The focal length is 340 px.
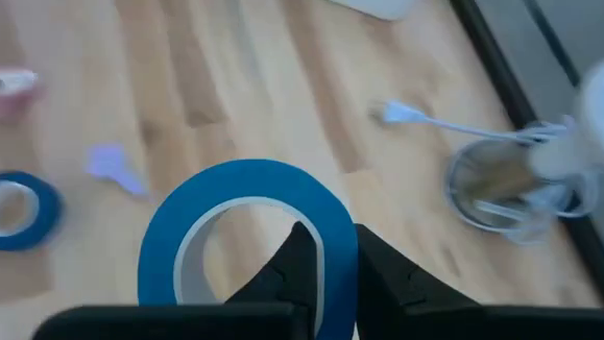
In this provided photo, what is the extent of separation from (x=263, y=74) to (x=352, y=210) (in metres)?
0.171

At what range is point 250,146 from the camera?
33.8cm

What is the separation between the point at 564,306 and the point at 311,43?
1.257ft

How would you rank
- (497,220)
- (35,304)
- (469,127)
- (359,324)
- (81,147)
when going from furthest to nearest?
(469,127) > (497,220) > (81,147) > (35,304) > (359,324)

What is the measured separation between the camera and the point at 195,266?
9.9 centimetres

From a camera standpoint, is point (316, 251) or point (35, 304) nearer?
point (316, 251)

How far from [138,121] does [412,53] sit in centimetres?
31.5

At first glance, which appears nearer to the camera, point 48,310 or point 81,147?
point 48,310

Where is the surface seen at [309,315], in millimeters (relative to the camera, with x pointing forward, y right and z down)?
(56, 1, 24)

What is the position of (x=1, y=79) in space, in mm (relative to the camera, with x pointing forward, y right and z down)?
(308, -273, -82)

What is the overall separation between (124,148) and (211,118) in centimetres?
8.5

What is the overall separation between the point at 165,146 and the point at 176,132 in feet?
0.057

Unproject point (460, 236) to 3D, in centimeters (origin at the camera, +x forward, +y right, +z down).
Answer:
(34.4, 16.1, 6.7)

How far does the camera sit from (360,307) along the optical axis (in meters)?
0.083

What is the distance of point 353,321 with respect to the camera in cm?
8.5

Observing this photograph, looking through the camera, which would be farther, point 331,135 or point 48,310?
point 331,135

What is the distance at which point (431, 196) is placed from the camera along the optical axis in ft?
1.158

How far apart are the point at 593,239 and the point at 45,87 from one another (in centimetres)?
57.4

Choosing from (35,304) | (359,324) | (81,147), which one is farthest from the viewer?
(81,147)

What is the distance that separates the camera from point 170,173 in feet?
1.035

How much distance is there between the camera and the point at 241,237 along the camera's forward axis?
0.307 m

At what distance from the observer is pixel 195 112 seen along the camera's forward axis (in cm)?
34.0

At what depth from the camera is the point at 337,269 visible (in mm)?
86
